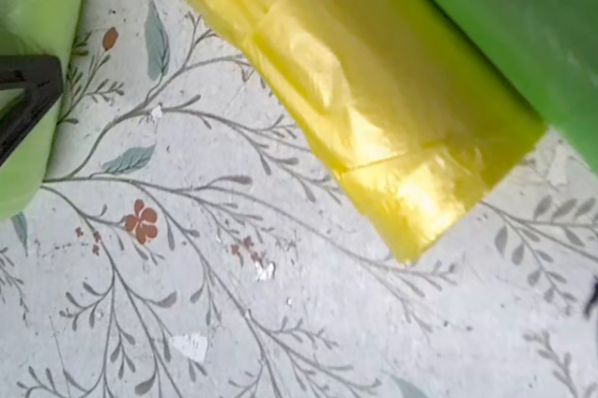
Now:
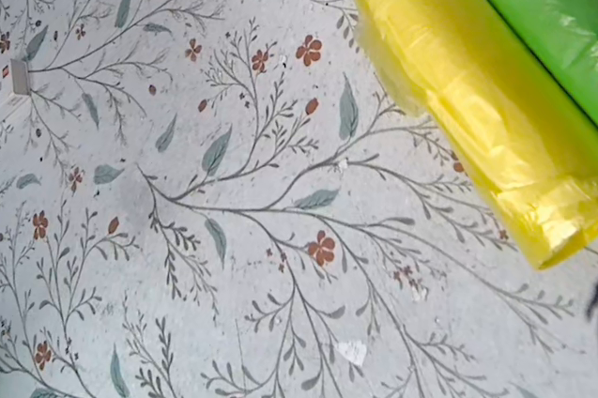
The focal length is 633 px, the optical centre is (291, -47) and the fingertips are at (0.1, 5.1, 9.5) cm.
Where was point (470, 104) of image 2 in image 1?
[295, 43]
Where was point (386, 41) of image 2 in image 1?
out of view
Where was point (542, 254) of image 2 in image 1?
[412, 248]
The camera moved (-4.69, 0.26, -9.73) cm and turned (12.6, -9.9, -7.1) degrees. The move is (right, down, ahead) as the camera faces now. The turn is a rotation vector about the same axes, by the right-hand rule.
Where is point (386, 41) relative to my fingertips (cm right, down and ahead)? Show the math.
In image 1: out of view, so can't triangulate
Depth ~ 28.3 cm
Right of the camera ~ 4.2 cm
Down from the camera ~ 3.7 cm
From the fingertips = (right, down, depth) - fingertips = (4.2, 3.7, 28.3) - (0.1, 5.1, 9.5) = (4.1, -1.4, 18.8) cm
Between the fingers? no
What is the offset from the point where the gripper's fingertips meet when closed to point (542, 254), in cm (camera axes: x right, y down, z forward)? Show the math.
In image 1: (412, 248)
Lens distortion: small
With the camera's turn undone = (412, 248) rotated by (-12.6, 9.9, 7.1) degrees = (503, 485)
Parallax in y = 485 - 254 = 231 px
Pixels from centre = 485 - (-47) = 532 px
Depth = (focal length * move down - pixels from centre * move ahead) / parallax = (633 * 0.26 - 532 * (-9.73)) / 231 = (164.58 - (-5176.36)) / 231 = 5340.94 / 231 = 23.1 cm
Right of the camera ~ 9.2 cm
Down from the camera ~ 10.3 cm
From the fingertips = (right, down, depth) - fingertips = (9.2, 10.3, 23.1) - (0.1, 5.1, 9.5) = (9.1, 5.2, 13.6) cm
Between the fingers? no
